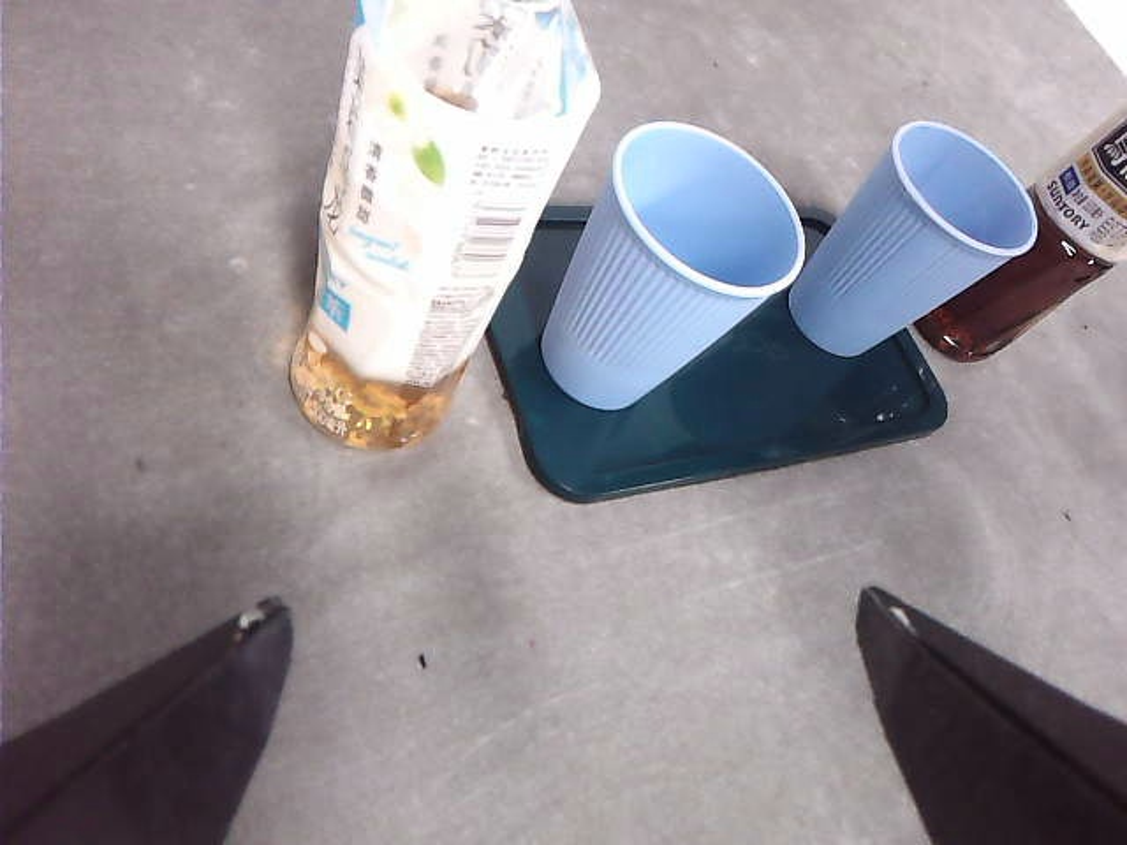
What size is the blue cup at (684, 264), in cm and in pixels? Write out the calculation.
Real size ≈ 12.3 cm
Edges: (628, 405), (733, 145)
Size in pixels = √((733 − 628)² + (405 − 145)²) = 280 px
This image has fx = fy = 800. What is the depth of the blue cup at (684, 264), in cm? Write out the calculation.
Distance = focal length × real size ÷ size in pixels = 800 × 12.3 ÷ 280 = 35.1 cm
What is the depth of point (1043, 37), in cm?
85.7
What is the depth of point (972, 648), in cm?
10.0
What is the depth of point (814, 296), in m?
0.457
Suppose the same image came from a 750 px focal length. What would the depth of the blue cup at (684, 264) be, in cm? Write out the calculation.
Distance = focal length × real size ÷ size in pixels = 750 × 12.3 ÷ 280 = 32.9 cm
